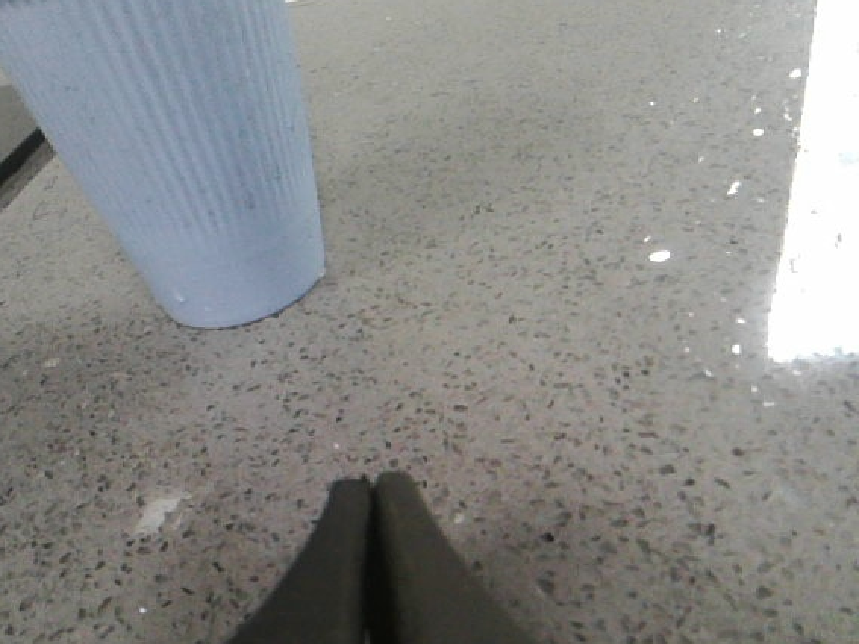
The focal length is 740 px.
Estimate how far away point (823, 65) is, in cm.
28.8
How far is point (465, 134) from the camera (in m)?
0.307
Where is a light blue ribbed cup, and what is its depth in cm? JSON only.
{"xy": [159, 87], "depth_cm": 17.4}
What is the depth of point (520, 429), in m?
0.174
